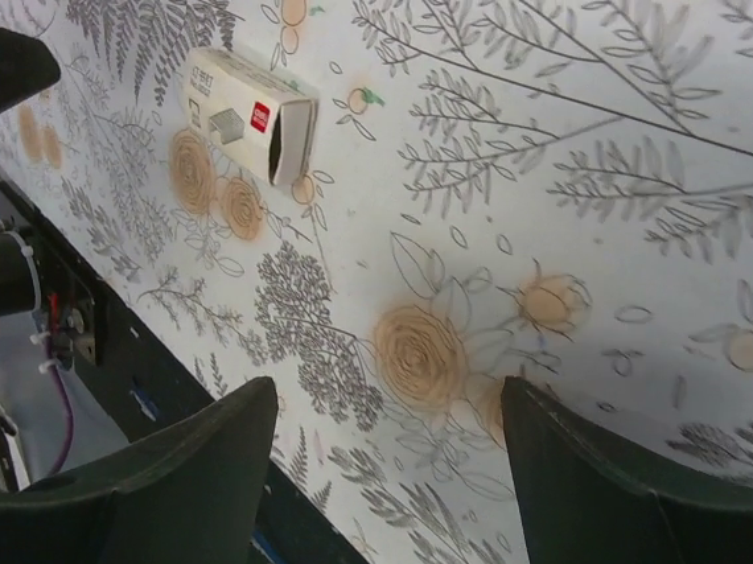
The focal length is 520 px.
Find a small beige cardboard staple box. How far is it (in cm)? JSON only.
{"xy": [247, 111], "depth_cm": 17.8}
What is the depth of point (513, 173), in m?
0.141
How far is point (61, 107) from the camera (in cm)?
32.1
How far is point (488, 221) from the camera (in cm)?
15.0
